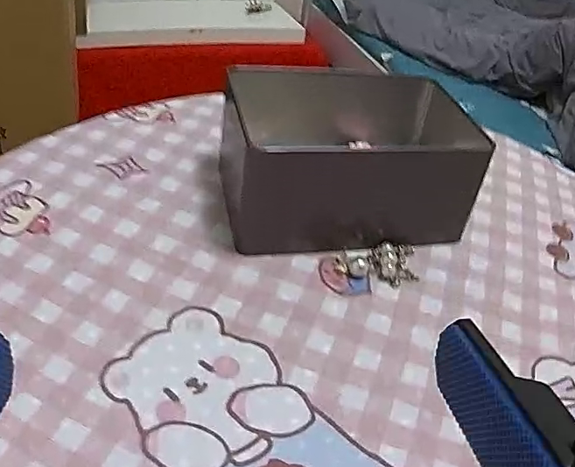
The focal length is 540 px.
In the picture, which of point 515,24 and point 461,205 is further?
point 515,24

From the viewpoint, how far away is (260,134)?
1.148 feet

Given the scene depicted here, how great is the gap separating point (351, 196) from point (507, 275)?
114mm

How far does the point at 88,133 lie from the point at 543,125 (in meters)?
1.130

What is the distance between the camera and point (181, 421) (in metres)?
0.209

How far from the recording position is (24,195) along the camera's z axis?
297 mm

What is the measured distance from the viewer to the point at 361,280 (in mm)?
289

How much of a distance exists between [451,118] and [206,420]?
23.5 centimetres

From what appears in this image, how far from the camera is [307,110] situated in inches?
13.62

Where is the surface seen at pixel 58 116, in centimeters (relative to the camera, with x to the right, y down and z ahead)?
(-48.2, -24.4, 105.1)

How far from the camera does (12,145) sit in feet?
3.427

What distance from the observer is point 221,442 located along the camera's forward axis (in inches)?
8.09

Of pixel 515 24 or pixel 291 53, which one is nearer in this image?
pixel 515 24

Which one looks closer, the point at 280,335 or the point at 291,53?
the point at 280,335

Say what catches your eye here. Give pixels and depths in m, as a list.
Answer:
- open dark metal box (353,172): 0.270 m

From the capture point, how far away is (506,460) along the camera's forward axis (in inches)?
3.22

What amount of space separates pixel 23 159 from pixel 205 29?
48.27 inches

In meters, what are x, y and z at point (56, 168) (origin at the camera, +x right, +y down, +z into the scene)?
(-0.148, -0.040, 0.324)
